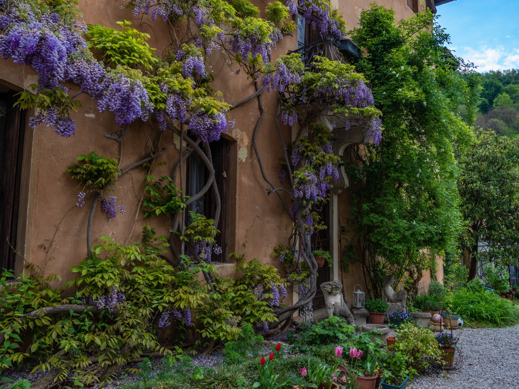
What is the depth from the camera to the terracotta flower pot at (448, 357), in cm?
503.9
